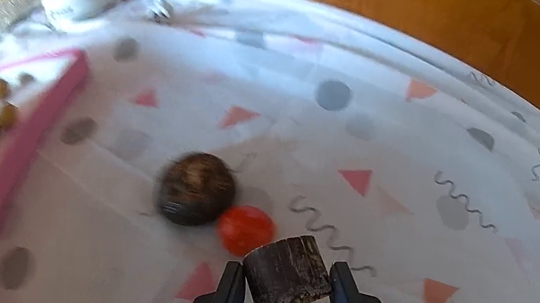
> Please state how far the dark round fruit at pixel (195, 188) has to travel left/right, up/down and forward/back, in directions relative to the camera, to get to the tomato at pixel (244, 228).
1.1 in right, 0.8 in down, 0.3 in back
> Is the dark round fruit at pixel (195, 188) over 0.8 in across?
yes
